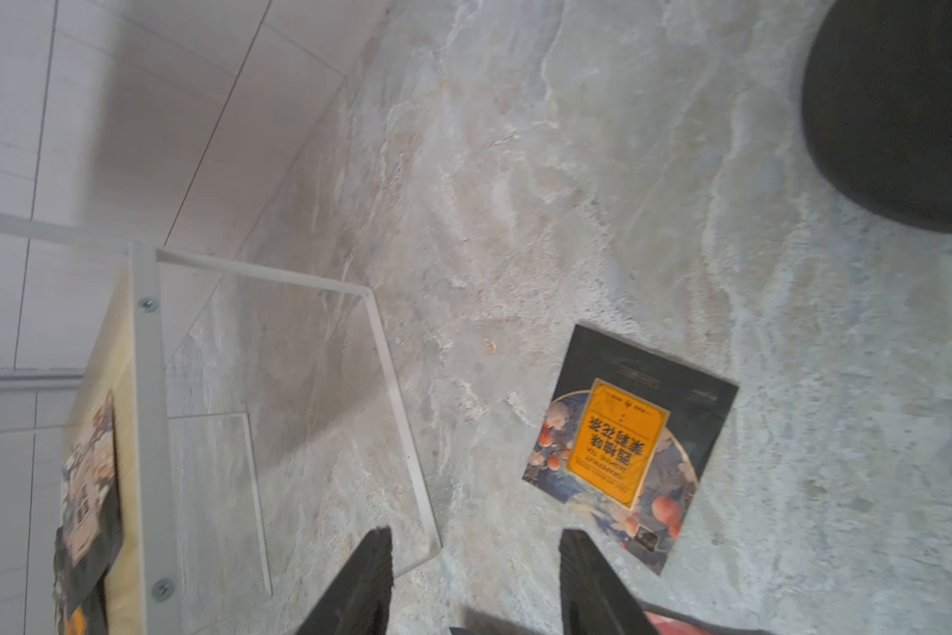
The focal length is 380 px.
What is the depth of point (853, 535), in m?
0.140
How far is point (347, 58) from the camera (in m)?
0.390
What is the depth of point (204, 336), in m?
0.616
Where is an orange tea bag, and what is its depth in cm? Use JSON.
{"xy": [626, 443], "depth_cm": 19.2}
